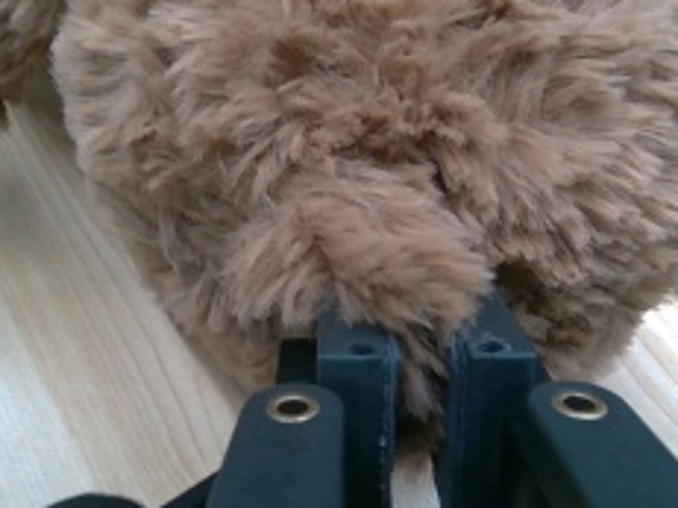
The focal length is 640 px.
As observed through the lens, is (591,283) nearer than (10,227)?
Yes

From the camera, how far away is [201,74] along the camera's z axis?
9.2 centimetres

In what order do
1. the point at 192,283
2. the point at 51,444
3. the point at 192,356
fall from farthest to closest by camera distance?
1. the point at 192,356
2. the point at 51,444
3. the point at 192,283

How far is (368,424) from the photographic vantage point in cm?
7.6

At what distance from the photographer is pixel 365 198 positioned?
0.289 ft

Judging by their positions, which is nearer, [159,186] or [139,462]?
[159,186]

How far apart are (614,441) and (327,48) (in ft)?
0.209

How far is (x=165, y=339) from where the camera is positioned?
0.177 meters

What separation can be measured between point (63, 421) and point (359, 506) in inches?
4.31

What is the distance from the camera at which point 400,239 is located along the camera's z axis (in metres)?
0.084

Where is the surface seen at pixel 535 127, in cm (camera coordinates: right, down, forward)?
(2.9, -1.9, 9.4)

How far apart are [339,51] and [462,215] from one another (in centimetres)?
3.0

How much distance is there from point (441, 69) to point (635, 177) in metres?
0.033

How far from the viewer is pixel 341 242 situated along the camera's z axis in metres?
0.085

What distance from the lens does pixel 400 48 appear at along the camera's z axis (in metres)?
0.092

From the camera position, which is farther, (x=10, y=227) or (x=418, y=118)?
(x=10, y=227)

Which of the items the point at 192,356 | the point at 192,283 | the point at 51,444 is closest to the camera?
the point at 192,283

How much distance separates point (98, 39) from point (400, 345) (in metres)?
0.067

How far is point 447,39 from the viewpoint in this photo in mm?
94

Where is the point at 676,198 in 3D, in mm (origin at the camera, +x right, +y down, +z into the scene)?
(51, -8, 95)

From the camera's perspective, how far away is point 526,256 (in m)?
0.092

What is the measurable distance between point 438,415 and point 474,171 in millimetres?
34

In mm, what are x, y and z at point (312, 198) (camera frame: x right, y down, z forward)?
(-4, -8, 89)
